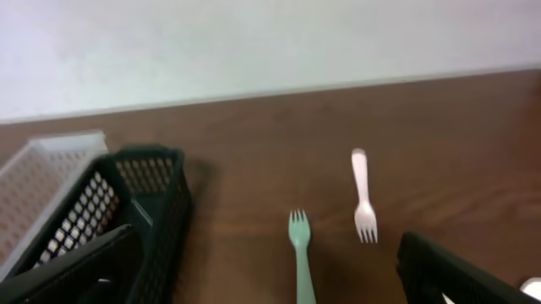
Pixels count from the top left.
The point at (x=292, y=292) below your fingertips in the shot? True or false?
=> True.
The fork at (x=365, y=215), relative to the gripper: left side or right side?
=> Right, no doubt.
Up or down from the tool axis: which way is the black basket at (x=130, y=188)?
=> The gripper should go down.
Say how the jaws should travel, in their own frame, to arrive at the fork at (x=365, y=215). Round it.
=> It's 5 inches to the right, 6 inches down and 8 inches forward.
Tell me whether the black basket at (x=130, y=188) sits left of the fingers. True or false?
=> True
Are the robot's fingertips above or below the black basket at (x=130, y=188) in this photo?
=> In the photo, the robot's fingertips are below the black basket at (x=130, y=188).
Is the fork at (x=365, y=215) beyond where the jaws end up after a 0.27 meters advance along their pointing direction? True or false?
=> False
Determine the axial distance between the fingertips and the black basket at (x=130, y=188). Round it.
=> 10 inches from the fingertips.
